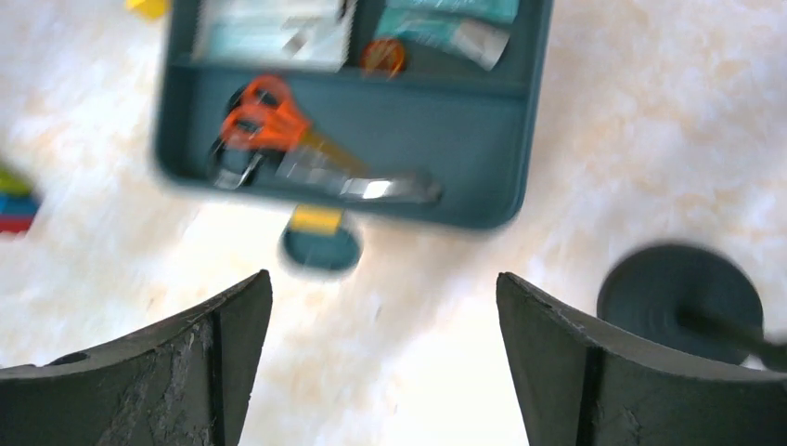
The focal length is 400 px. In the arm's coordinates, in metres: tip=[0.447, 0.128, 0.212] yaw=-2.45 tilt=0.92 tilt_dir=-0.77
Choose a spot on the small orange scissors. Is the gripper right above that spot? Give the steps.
Small orange scissors: pixel (266, 124)
Going straight down, the gripper lands at: (418, 260)
Error right in the picture: about -0.085 m
Error up in the picture: about 0.085 m
Picture right, in the arm's axes = (cos(yaw), sin(yaw)) = (cos(-2.45), sin(-2.45)) = (-0.770, -0.638)
Picture up, in the arm's axes = (-sin(yaw), cos(yaw)) = (0.638, -0.770)
Move = error right * picture right + error up * picture up = -0.085 * (-0.770, -0.638) + 0.085 * (0.638, -0.770) = (0.120, -0.011) m
Target = tip + move = (0.447, 0.128) + (0.120, -0.011) = (0.567, 0.117) m
Distance to move = sqrt(0.120^2 + (-0.011)^2) = 0.121 m
Lined up (within 0.02 m)? 0.121 >= 0.02, so no
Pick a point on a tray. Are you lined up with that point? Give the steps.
Tray: pixel (441, 121)
Going straight down, the gripper lands at: (418, 260)
Error right in the picture: about 0.020 m
Error up in the picture: about 0.085 m
Picture right, in the arm's axes = (cos(yaw), sin(yaw)) = (cos(-2.45), sin(-2.45)) = (-0.770, -0.638)
Picture up, in the arm's axes = (-sin(yaw), cos(yaw)) = (0.638, -0.770)
Move = error right * picture right + error up * picture up = 0.020 * (-0.770, -0.638) + 0.085 * (0.638, -0.770) = (0.039, -0.078) m
Target = tip + move = (0.447, 0.128) + (0.039, -0.078) = (0.486, 0.050) m
Distance to move = sqrt(0.039^2 + (-0.078)^2) = 0.087 m
Lined up (within 0.02 m)? 0.087 >= 0.02, so no
